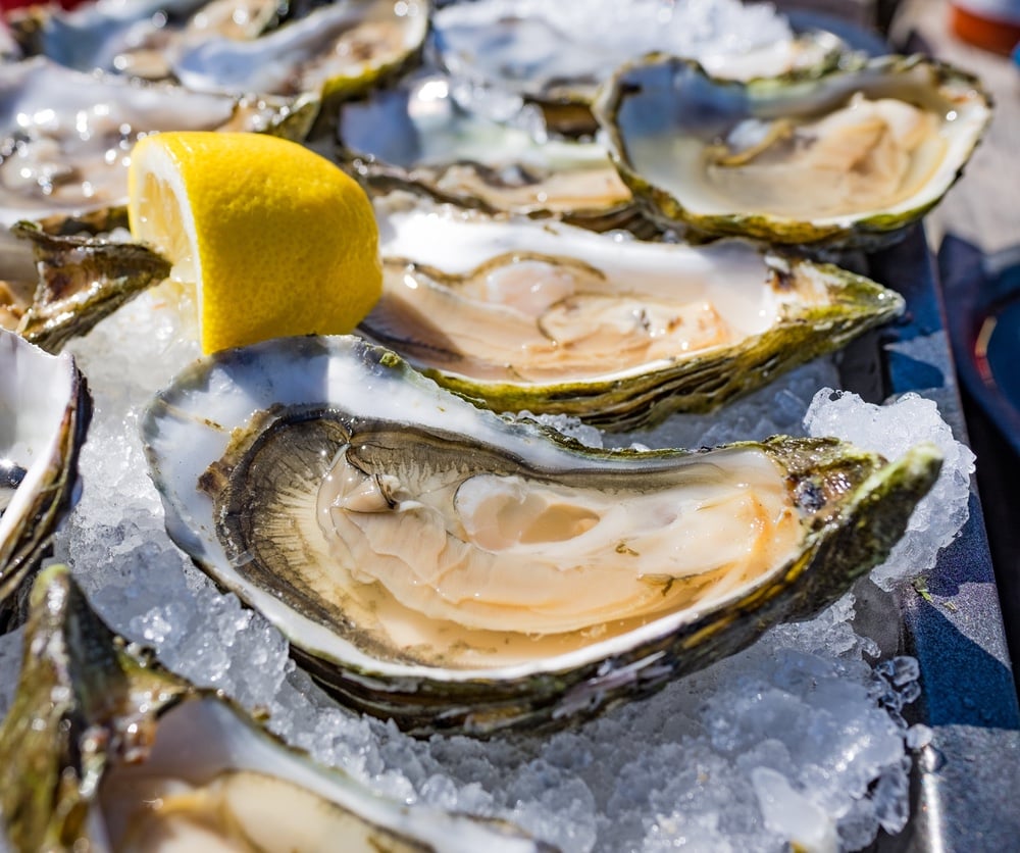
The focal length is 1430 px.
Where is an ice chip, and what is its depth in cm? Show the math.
Position in the image: (891, 445)
Edge pixels: (855, 394), (945, 545)
Size in pixels = √((945 - 855)² + (545 - 394)²) = 176 px
Real size ≈ 2.7 cm
Distance = focal length · real size / size in pixels = 1430 · 2.7 / 176 = 21.9 cm
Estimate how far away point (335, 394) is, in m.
0.217
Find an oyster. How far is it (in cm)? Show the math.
Position in the image: (497, 533)
Edge pixels: (160, 490), (882, 557)
Size in pixels = √((882 - 160)² + (557 - 490)²) = 725 px
Real size ≈ 10.5 cm
Distance = focal length · real size / size in pixels = 1430 · 10.5 / 725 = 20.7 cm
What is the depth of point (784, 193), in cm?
28.6
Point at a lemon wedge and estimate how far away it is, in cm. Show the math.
Position in the image: (256, 234)
Edge pixels: (132, 156), (372, 305)
Size in pixels = √((372 - 132)² + (305 - 156)²) = 282 px
Real size ≈ 4.5 cm
Distance = focal length · real size / size in pixels = 1430 · 4.5 / 282 = 22.8 cm
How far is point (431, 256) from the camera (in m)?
0.270
